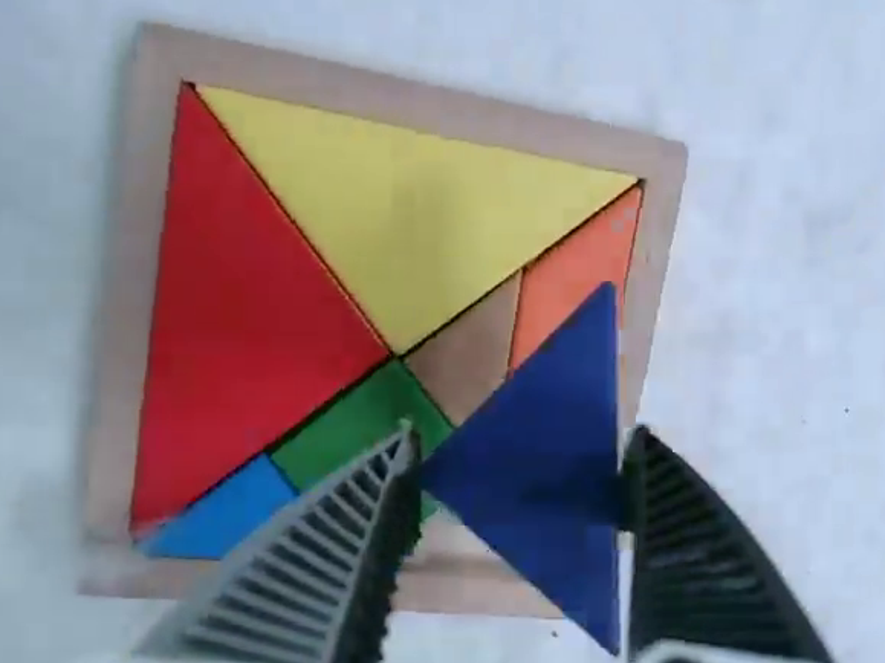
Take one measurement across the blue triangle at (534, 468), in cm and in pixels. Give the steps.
Physical span ≈ 3.3 cm
Opposite edges: (422, 468), (616, 468)
Span in pixels = 616 − 422 = 194 px
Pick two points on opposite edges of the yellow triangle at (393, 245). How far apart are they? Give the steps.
Physical span ≈ 4.3 cm
Opposite edges: (376, 325), (417, 133)
Span in pixels = √((417 − 376)² + (325 − 133)²) = 196 px
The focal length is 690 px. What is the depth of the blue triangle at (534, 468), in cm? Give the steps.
Distance from the camera = focal length × physical span / span in pixels = 690 × 3.3 / 194 = 11.7 cm
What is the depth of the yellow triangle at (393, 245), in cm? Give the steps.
Distance from the camera = focal length × physical span / span in pixels = 690 × 4.3 / 196 = 15.1 cm
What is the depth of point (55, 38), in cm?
14.2
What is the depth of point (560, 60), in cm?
16.6
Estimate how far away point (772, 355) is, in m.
0.189
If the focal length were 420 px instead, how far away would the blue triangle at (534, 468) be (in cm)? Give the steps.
Distance from the camera = focal length × physical span / span in pixels = 420 × 3.3 / 194 = 7.1 cm
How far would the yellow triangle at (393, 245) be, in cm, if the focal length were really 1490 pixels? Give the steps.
Distance from the camera = focal length × physical span / span in pixels = 1490 × 4.3 / 196 = 32.7 cm
